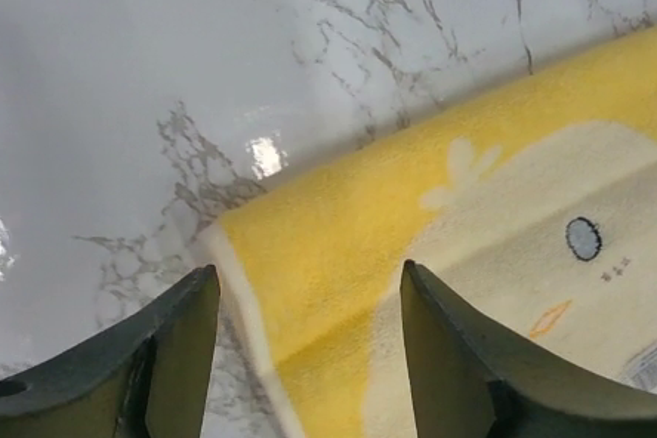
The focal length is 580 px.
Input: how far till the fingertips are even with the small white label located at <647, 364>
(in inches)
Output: 2.1 inches
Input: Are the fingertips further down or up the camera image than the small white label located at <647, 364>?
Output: Up
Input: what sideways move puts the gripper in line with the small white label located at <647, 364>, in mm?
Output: Right: 187 millimetres
